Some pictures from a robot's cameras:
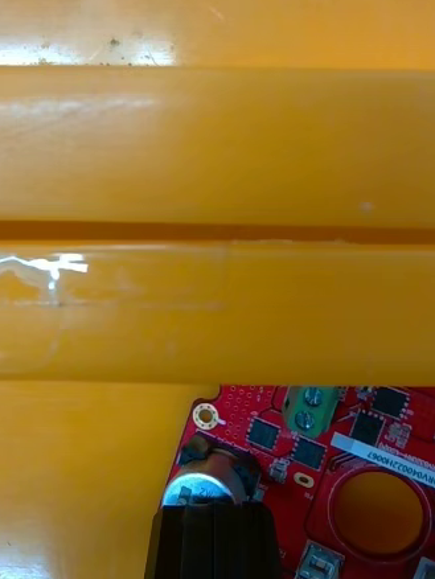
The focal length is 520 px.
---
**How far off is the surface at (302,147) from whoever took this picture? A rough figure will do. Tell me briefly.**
About 0.05 m from the camera.

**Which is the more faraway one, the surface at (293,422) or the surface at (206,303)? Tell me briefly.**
The surface at (293,422), by depth.

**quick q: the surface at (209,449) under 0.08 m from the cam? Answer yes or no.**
No

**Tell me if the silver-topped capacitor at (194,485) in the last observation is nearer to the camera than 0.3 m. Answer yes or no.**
Yes

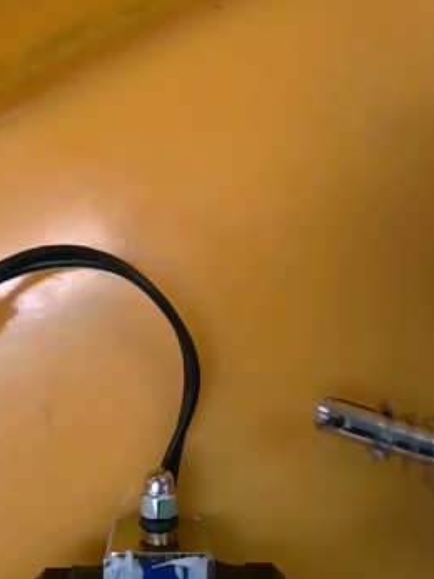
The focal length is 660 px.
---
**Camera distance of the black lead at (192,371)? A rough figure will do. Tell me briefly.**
About 0.11 m from the camera.

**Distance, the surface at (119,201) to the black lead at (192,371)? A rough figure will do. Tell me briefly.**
0.03 m

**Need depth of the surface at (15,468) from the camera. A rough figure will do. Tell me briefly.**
0.11 m from the camera.

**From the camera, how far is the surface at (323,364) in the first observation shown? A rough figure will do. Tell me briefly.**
0.05 m or so.

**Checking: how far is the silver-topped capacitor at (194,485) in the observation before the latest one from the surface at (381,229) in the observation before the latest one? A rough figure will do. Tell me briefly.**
Roughly 0.07 m in a straight line.

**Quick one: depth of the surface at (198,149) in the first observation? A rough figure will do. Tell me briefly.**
0.05 m or so.

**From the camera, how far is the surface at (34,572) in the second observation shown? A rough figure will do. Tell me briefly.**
Close to 0.11 m.

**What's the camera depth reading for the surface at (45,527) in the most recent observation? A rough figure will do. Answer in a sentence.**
I'd say 0.11 m.

